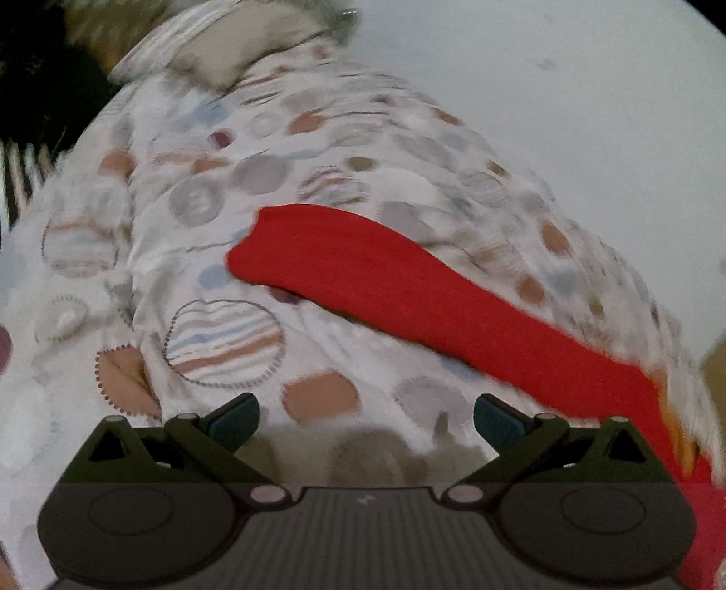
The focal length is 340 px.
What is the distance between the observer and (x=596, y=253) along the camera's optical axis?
0.473 metres

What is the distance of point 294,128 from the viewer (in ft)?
1.334

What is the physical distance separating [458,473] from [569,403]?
17.3cm

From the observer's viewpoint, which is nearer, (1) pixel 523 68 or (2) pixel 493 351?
(2) pixel 493 351

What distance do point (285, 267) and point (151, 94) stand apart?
1.393ft

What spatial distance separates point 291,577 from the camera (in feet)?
0.121

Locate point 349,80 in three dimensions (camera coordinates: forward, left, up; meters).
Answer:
(0.507, 0.032, 0.428)

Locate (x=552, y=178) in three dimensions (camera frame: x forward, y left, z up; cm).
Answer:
(111.4, -73.9, 54.5)

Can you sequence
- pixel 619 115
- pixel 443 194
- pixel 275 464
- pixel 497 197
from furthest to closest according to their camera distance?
pixel 619 115 > pixel 497 197 > pixel 443 194 > pixel 275 464

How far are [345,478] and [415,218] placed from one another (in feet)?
0.863

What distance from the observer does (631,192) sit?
3.127 ft

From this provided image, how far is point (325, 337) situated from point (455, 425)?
0.108m

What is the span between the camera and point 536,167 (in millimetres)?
1130

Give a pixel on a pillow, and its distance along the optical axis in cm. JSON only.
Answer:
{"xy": [235, 50], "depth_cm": 40.5}

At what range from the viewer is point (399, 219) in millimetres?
324

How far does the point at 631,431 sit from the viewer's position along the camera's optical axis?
7.2 centimetres

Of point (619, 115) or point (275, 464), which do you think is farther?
point (619, 115)

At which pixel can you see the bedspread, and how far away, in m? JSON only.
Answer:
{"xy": [218, 190], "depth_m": 0.328}

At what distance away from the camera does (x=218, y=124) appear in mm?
413
